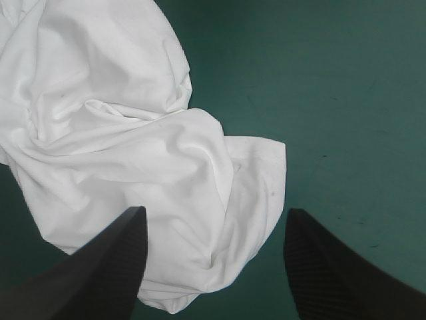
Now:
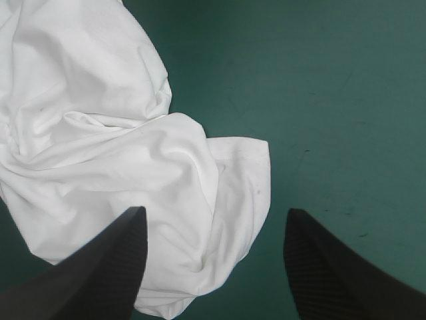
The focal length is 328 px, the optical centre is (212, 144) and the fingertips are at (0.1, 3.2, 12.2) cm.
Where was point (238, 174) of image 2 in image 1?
[254, 174]
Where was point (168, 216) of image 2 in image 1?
[181, 211]
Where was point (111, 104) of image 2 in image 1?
[132, 95]
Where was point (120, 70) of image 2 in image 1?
[143, 62]
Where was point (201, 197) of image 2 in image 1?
[215, 194]
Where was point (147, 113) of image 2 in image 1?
[167, 106]
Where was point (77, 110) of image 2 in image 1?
[98, 98]
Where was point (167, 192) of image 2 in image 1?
[181, 187]
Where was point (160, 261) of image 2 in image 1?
[171, 255]
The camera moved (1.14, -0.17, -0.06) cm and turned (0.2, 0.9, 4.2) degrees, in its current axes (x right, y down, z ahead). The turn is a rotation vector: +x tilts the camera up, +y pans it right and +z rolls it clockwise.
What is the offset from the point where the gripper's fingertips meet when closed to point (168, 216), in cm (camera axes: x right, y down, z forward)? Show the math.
Same point in image 1: (181, 211)
Lens distortion: small
Corrected for the turn = (181, 211) rotated by (-0.2, -0.9, -4.2) degrees = (181, 215)
Shift in x = 181 - 168 = 13 px
Pixels from centre = 181 - 212 = -31 px
Depth = (focal length · move right - pixels from centre · move ahead) / shift = (328 · 1.14 - (-31) · (-0.06)) / 13 = (373.92 - 1.86) / 13 = 372.06 / 13 = 28.6 cm
Right of the camera = (x - centre x) · depth / focal length = (168 - 212) · 28.6 / 328 = -3.8 cm
Down from the camera = (y - centre y) · depth / focal length = (216 - 144) · 28.6 / 328 = 6.3 cm
From the fingertips = (right, down, depth) - fingertips = (-3.8, 6.3, 28.6) - (0.1, 3.2, 12.2) = (-3.9, 3.1, 16.4) cm
Is that point where the fingertips would close? no
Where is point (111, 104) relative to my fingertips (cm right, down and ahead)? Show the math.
Same point in image 1: (132, 95)
Lens distortion: small
Corrected for the turn = (132, 95) rotated by (-0.2, -0.9, -4.2) degrees = (123, 102)
Shift in x = 123 - 111 = 12 px
Pixels from centre = 123 - 212 = -89 px
Depth = (focal length · move right - pixels from centre · move ahead) / shift = (328 · 1.14 - (-89) · (-0.06)) / 12 = (373.92 - 5.34) / 12 = 368.58 / 12 = 30.7 cm
Right of the camera = (x - centre x) · depth / focal length = (111 - 212) · 30.7 / 328 = -9.5 cm
Down from the camera = (y - centre y) · depth / focal length = (104 - 144) · 30.7 / 328 = -3.7 cm
From the fingertips = (right, down, depth) - fingertips = (-9.5, -3.7, 30.7) - (0.1, 3.2, 12.2) = (-9.6, -6.9, 18.5) cm
Is that point where the fingertips would close? no
